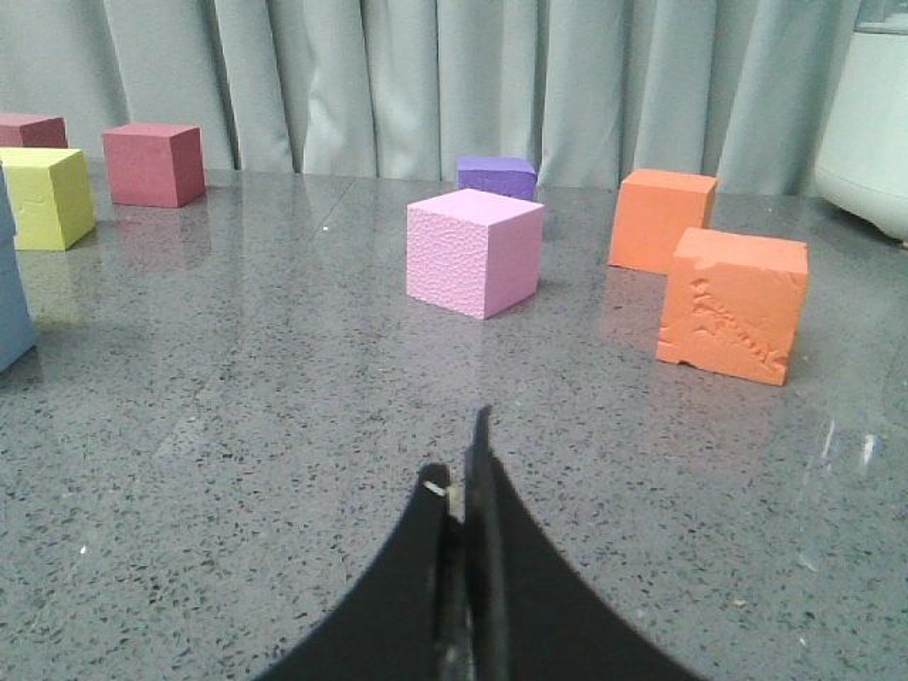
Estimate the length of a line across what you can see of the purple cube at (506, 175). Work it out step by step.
Real size ≈ 6.1 cm
Endpoints: (457, 167), (535, 181)
Apparent size = √((535 - 457)² + (181 - 167)²) = 79 px
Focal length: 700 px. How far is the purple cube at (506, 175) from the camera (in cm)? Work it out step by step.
Depth = focal length · real size / apparent size = 700 · 6.1 / 79 = 54.1 cm
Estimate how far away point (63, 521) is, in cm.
24.4
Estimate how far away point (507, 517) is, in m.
0.09
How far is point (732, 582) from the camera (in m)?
0.23
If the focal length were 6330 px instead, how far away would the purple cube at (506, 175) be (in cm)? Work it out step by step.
Depth = focal length · real size / apparent size = 6330 · 6.1 / 79 = 488.8 cm
